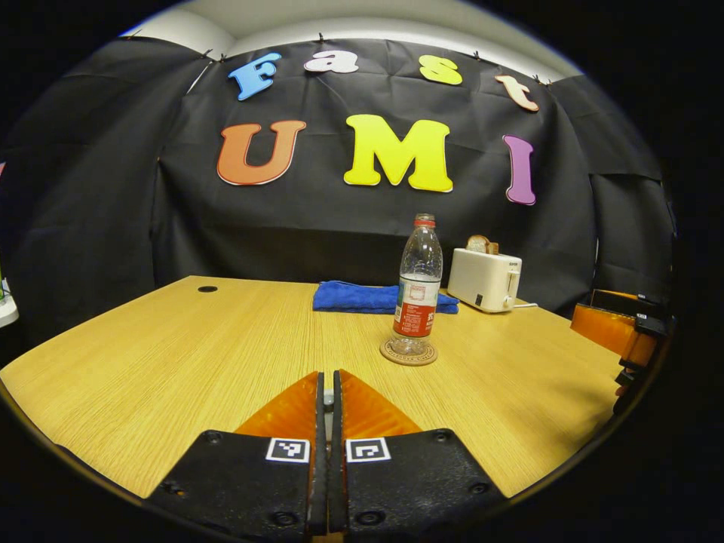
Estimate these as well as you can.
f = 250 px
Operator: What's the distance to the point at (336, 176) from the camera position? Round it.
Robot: 68 cm
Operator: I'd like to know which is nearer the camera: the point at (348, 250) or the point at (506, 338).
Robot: the point at (506, 338)
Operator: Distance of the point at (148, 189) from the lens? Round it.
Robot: 55 cm
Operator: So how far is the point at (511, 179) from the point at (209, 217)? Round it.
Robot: 105 cm
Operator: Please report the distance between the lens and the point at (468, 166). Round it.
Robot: 68 cm
